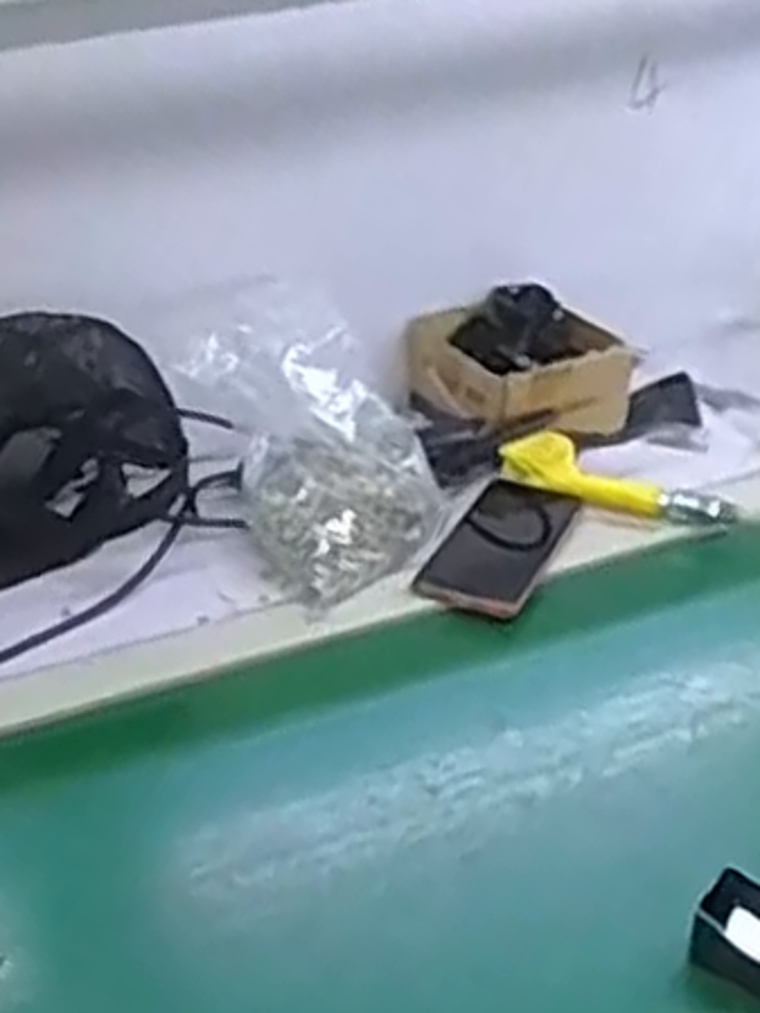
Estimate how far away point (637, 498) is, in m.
1.110
